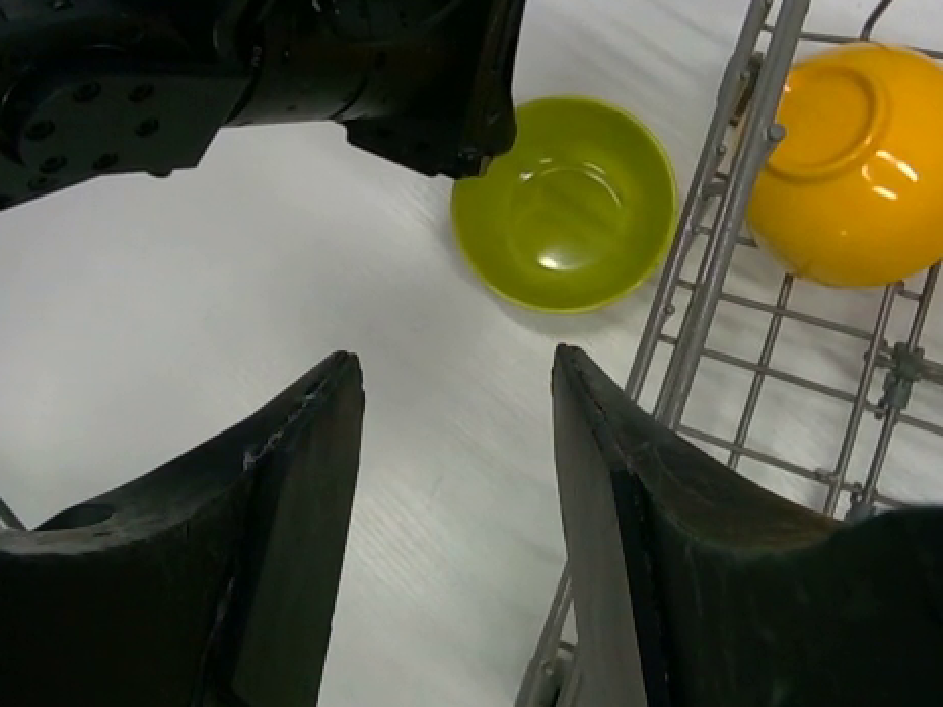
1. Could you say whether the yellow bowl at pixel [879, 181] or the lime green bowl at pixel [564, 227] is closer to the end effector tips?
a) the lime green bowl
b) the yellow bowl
b
